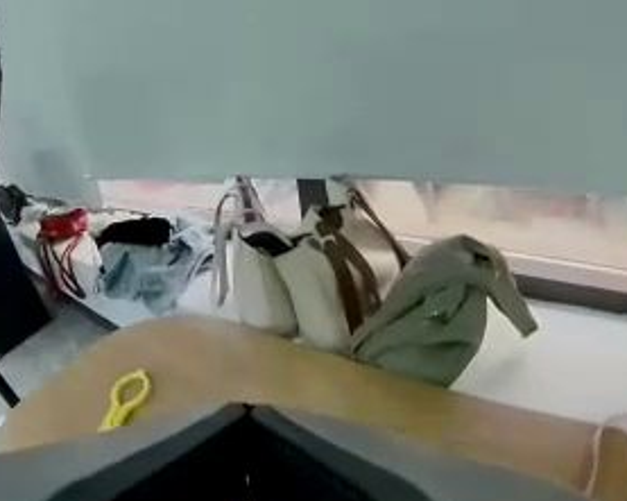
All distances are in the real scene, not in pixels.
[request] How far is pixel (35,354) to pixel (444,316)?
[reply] About 153.8 centimetres
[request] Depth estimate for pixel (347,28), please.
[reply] About 51.8 centimetres
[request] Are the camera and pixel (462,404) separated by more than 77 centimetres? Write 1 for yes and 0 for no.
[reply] 0
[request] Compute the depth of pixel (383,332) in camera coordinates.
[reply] About 46.1 centimetres
